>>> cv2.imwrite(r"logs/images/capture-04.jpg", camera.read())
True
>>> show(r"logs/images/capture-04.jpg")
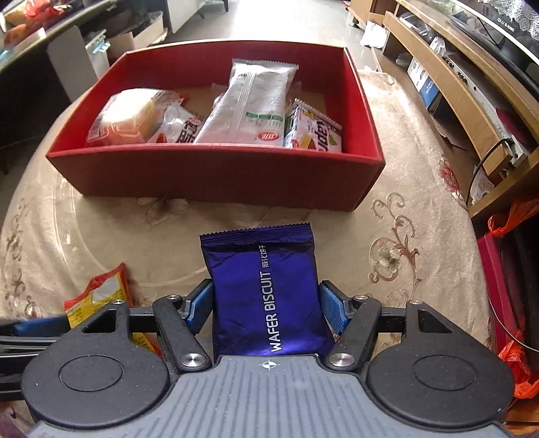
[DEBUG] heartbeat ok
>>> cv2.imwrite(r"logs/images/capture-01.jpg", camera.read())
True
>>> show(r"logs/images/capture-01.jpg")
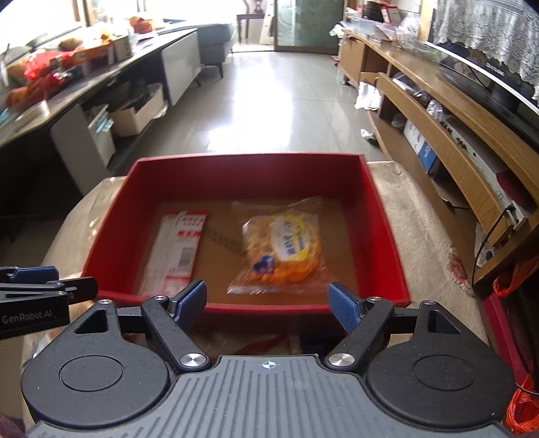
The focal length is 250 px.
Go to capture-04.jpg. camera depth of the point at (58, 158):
15.3 centimeters
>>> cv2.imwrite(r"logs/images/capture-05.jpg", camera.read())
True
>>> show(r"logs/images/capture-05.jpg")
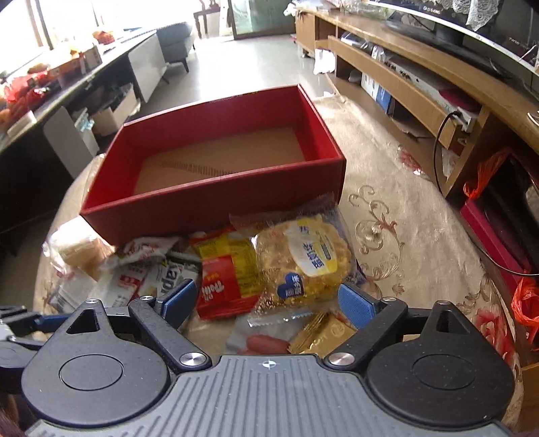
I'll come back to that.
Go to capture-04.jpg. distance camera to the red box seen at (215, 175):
17.4 centimeters
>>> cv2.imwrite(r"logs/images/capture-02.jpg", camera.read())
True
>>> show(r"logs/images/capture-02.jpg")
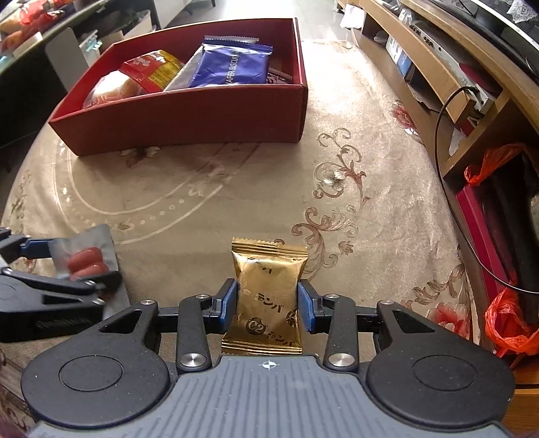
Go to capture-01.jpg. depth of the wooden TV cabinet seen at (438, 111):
43.9 centimeters
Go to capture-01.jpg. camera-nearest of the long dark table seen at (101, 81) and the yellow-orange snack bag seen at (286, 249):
the yellow-orange snack bag
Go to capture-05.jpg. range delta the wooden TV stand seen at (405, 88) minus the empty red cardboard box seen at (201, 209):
17.3 centimeters
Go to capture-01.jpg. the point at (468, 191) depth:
34.9 centimeters
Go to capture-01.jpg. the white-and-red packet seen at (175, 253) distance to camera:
25.9 centimeters
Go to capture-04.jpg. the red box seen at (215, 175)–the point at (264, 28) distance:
129.5 centimeters
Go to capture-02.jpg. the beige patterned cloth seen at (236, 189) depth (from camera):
21.6 centimeters
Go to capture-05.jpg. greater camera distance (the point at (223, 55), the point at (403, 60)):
the point at (223, 55)
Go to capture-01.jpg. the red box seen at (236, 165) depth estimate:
28.3 centimeters
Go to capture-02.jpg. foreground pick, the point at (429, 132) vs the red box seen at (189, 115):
the red box seen at (189, 115)
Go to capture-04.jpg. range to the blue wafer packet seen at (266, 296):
12.9 centimeters
